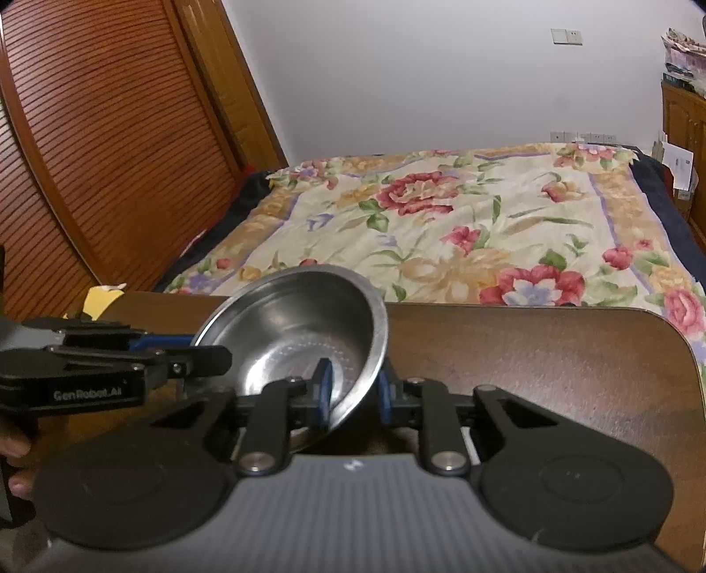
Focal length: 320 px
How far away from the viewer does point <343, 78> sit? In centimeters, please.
The depth of point <343, 78> is 162.7 centimeters.
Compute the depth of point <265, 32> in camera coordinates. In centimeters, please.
The distance between the lens and point <265, 32> is 151.7 centimeters.
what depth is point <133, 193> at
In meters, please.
The distance from the camera to point <133, 193> is 0.798 meters.
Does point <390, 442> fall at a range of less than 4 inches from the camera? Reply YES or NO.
NO
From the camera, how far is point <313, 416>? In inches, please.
Measured from the camera, point <313, 416> is 3.7 inches away.
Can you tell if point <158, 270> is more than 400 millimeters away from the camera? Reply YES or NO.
YES
